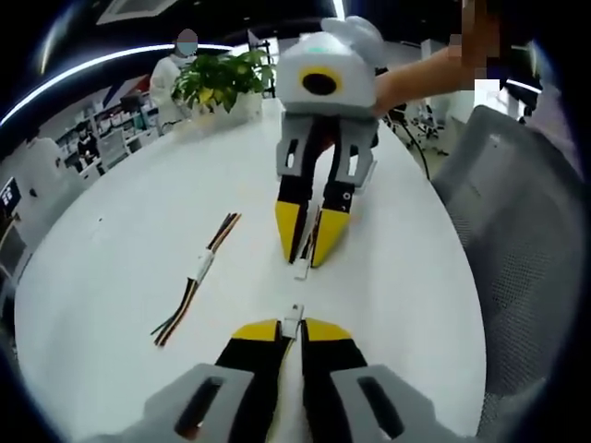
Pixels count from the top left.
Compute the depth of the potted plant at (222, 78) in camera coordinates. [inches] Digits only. 18.2
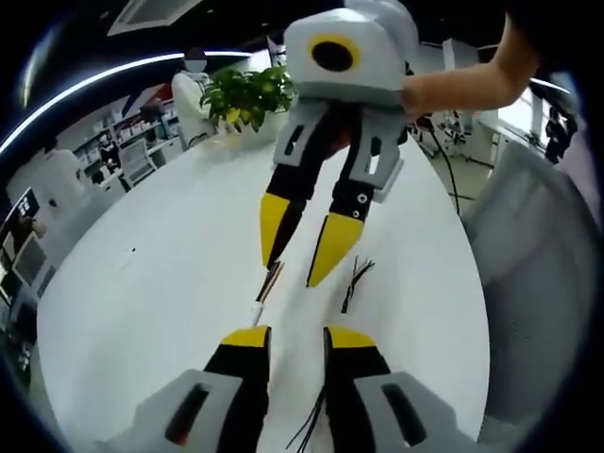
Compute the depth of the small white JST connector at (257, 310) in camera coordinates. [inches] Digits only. 7.3
